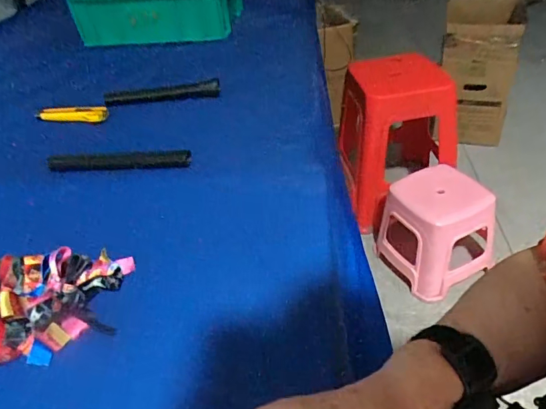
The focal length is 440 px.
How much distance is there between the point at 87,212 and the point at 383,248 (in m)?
0.898

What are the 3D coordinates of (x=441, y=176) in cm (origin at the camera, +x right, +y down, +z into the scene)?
(50.6, -8.3, 129.9)

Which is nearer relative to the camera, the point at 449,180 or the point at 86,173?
the point at 86,173

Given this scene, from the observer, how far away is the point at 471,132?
181.4cm

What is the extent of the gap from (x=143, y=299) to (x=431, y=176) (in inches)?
36.06

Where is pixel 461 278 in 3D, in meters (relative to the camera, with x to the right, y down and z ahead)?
(0.564, 0.221, 1.288)

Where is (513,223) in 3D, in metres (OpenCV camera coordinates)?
(0.877, 0.069, 1.553)

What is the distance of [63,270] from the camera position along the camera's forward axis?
498mm

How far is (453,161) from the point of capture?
2.017 metres

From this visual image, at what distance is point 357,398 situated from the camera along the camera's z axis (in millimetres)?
242

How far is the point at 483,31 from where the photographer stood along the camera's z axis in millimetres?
1593

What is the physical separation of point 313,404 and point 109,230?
60.7 centimetres

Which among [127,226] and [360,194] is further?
[360,194]

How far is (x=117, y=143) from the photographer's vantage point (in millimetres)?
850

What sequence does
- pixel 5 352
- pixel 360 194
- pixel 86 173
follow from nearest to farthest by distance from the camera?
pixel 5 352 → pixel 86 173 → pixel 360 194

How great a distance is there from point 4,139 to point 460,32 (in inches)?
57.53

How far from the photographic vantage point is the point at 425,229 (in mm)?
1212

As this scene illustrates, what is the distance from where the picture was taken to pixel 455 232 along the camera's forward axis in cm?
121.3

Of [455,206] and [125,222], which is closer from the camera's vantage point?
[125,222]

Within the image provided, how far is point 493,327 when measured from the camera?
309 mm

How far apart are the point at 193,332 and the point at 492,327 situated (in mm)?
511

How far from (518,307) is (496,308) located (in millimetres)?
16

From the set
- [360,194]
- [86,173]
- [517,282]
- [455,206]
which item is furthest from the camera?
[360,194]
